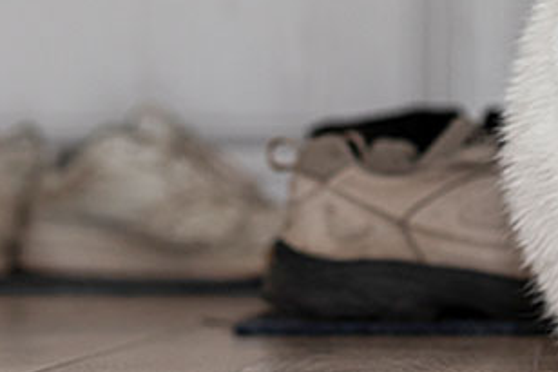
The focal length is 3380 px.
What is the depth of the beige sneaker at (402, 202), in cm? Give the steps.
Edges: (264, 296), (539, 298)
True span parallel to the image plane ≈ 13.7 cm
Apparent span = √((539 − 264)² + (298 − 296)²) = 275 px
Distance = focal length × true span ÷ apparent span = 3380 × 13.7 ÷ 275 = 168.4 cm
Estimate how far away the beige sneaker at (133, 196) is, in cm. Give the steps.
Edges: (29, 206), (280, 211)
True span parallel to the image plane ≈ 16.0 cm
Apparent span = √((280 − 29)² + (211 − 206)²) = 251 px
Distance = focal length × true span ÷ apparent span = 3380 × 16.0 ÷ 251 = 215.5 cm
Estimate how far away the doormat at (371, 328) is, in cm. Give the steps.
Edges: (235, 324), (548, 324)
True span parallel to the image plane ≈ 15.5 cm
Apparent span = 548 − 235 = 313 px
Distance = focal length × true span ÷ apparent span = 3380 × 15.5 ÷ 313 = 167.4 cm
